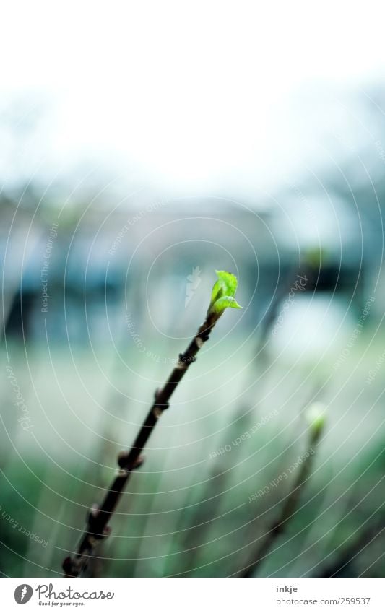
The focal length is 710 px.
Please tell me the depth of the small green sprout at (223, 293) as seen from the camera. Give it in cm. 31.2 cm.
